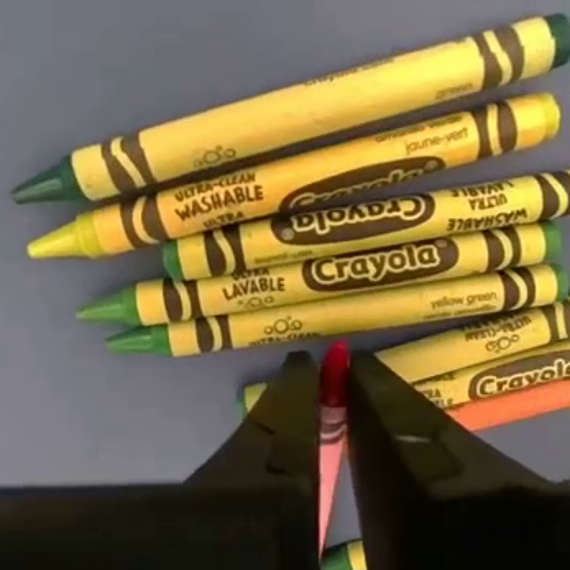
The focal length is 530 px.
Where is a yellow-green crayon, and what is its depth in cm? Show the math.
Pixel: (163, 301)
Endpoints: (77, 314), (558, 242)
Apparent span = √((558 - 77)² + (314 - 242)²) = 486 px
True span ≈ 9.6 cm
Distance = focal length · true span / apparent span = 530 · 9.6 / 486 = 10.5 cm
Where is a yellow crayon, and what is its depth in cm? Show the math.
Pixel: (303, 181)
Endpoints: (30, 254), (560, 115)
Apparent span = √((560 - 30)² + (254 - 115)²) = 548 px
True span ≈ 9.7 cm
Distance = focal length · true span / apparent span = 530 · 9.7 / 548 = 9.4 cm
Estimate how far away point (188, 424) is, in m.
0.125
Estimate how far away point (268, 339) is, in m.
0.108
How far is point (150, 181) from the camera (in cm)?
9.2
